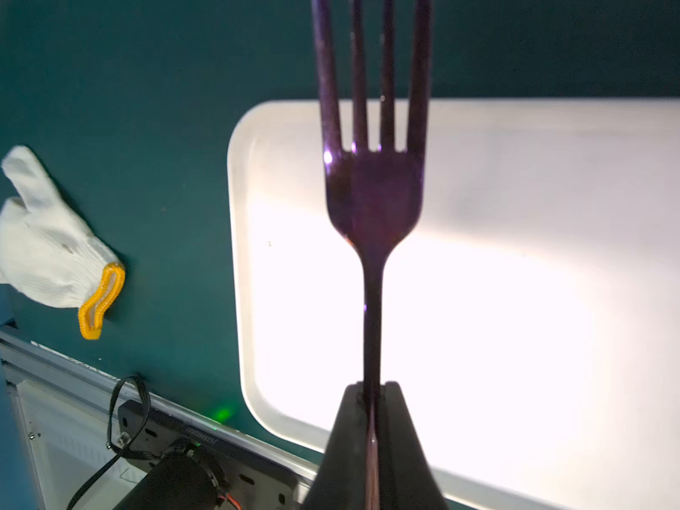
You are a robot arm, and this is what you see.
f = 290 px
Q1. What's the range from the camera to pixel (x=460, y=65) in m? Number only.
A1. 0.137

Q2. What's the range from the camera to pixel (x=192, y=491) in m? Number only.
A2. 0.257

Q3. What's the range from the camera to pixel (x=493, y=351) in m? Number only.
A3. 0.162

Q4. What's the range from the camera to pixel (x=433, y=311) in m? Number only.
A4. 0.170

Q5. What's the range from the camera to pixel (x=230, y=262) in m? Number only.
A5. 0.217

